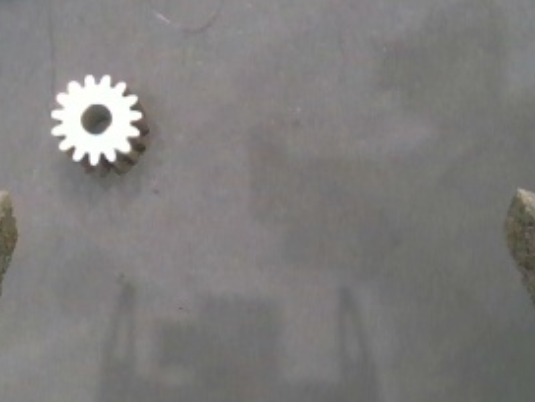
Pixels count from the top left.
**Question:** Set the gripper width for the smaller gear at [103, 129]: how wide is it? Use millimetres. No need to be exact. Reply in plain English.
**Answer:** The span of the smaller gear at [103, 129] from edge to edge is 44 millimetres.

